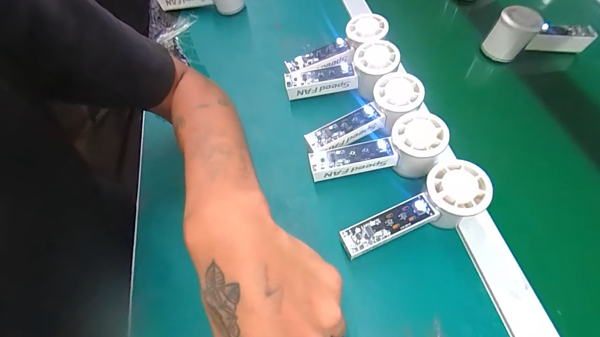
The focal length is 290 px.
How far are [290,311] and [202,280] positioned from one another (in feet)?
0.184

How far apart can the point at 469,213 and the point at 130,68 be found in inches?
13.14

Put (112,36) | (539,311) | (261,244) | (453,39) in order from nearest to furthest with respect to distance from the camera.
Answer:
1. (261,244)
2. (112,36)
3. (539,311)
4. (453,39)

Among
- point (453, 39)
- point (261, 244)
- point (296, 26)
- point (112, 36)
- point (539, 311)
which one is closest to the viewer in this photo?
point (261, 244)

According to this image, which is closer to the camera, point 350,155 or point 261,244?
point 261,244

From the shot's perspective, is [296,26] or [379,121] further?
[296,26]

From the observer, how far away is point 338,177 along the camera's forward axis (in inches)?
13.37

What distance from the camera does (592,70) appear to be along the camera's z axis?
1.638ft

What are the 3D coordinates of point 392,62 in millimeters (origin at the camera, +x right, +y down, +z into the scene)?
(115, -132, 360)

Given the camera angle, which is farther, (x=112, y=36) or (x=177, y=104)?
(x=177, y=104)

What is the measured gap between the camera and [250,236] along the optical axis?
0.174 metres

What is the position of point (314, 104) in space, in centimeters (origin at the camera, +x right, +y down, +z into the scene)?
(2.1, -9.1, 41.2)

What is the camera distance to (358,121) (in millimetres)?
345

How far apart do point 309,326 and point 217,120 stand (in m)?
0.183

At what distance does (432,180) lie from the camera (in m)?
0.282

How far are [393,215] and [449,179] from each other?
0.212 ft

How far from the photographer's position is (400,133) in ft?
1.023

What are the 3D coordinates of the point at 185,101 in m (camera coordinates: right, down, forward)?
(-0.111, -0.065, 0.280)

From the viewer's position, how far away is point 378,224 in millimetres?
285

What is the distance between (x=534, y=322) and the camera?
0.267 m

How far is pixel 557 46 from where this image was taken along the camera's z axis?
455 mm

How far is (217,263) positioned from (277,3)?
694mm

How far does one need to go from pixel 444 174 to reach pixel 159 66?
29.4 cm
